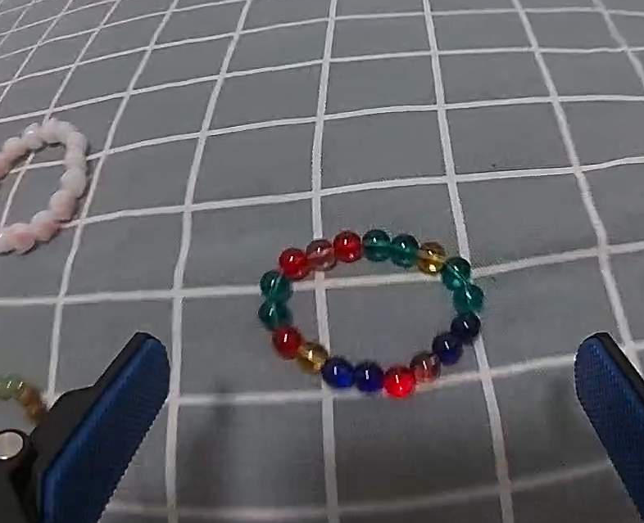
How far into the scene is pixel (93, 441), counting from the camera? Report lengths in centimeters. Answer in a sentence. I'd say 8 cm.
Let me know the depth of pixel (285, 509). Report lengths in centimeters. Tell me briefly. Close to 13 cm.
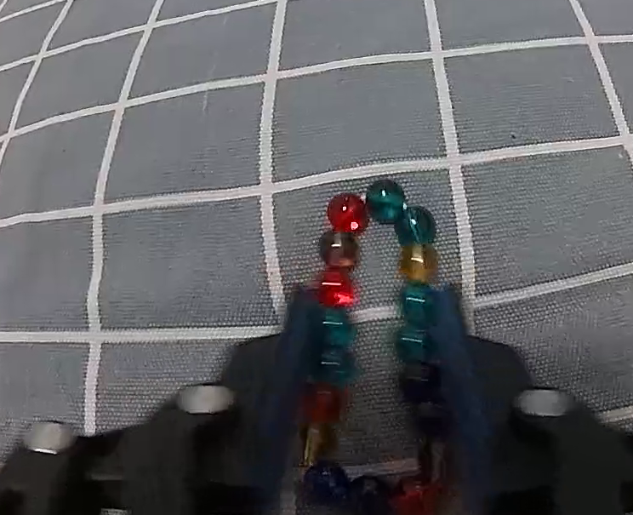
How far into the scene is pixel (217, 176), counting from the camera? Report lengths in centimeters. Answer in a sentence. I'd say 14 cm.
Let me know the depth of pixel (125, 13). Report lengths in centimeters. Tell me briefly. Close to 18 cm.
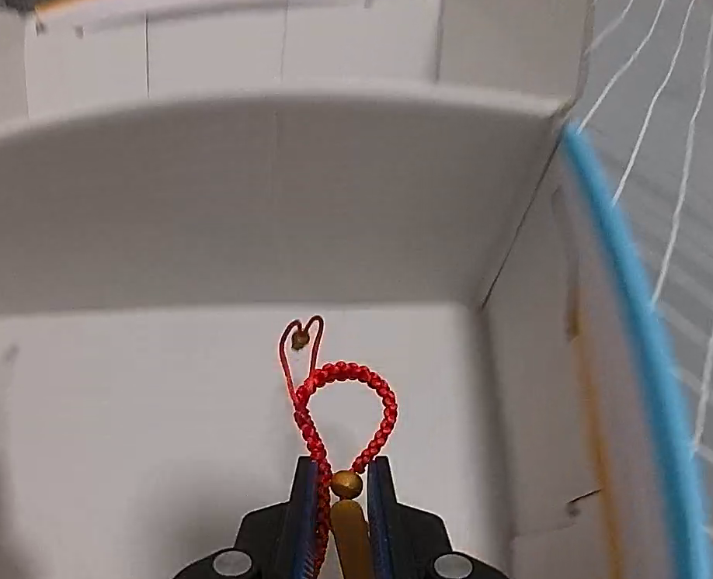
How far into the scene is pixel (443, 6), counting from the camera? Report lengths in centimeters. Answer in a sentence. I'd say 32 cm.
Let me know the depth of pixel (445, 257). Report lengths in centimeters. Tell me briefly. Close to 20 cm.
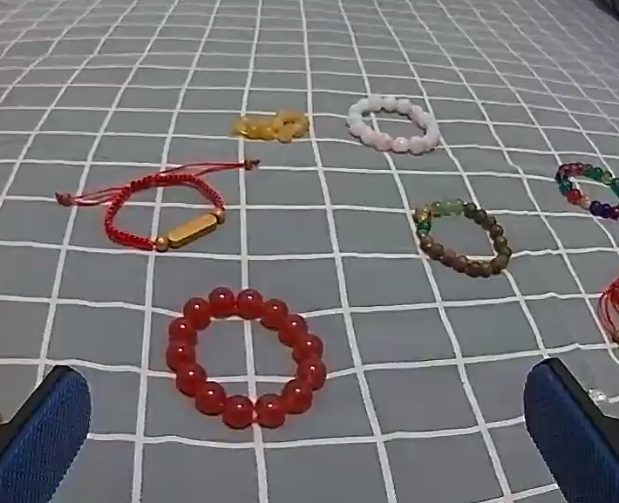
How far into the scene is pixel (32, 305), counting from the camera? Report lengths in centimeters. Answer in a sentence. I'd say 24 cm.
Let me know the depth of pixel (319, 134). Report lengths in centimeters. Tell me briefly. Close to 37 cm.
